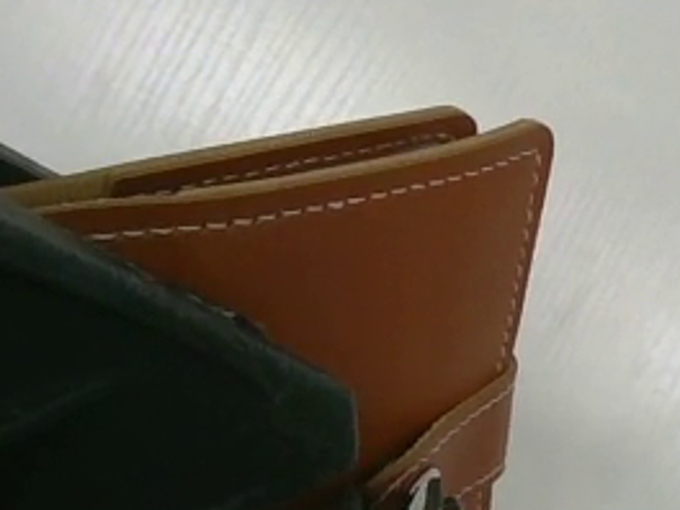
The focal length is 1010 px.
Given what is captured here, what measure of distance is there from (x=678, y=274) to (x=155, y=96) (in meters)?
0.19

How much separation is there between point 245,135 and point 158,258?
0.839 ft

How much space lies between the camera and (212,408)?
11.5cm

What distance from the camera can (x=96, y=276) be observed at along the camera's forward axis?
10.0 centimetres

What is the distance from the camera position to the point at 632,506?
1.120 ft

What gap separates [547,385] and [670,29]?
0.13 metres

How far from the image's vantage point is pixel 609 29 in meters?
0.36

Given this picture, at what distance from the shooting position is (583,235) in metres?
0.35

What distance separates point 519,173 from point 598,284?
225 millimetres

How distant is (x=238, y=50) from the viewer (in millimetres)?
366

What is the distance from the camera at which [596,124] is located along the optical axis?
354 millimetres

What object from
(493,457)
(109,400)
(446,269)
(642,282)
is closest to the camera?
(109,400)

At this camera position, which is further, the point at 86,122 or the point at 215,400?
the point at 86,122

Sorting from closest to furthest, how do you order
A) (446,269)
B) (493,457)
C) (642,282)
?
(446,269), (493,457), (642,282)

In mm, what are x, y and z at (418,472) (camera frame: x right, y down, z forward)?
(11, 31, 143)

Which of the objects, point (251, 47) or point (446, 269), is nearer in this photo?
point (446, 269)

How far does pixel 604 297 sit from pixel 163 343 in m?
0.27

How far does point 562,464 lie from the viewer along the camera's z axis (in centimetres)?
34.5

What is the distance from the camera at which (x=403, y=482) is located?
14.2 centimetres

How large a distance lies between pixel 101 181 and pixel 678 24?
28.9cm

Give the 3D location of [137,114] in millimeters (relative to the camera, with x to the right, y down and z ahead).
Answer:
(-69, -47, 366)

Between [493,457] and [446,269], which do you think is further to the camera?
[493,457]

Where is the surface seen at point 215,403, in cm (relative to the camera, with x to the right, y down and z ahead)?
(-1.4, 1.7, 11.5)
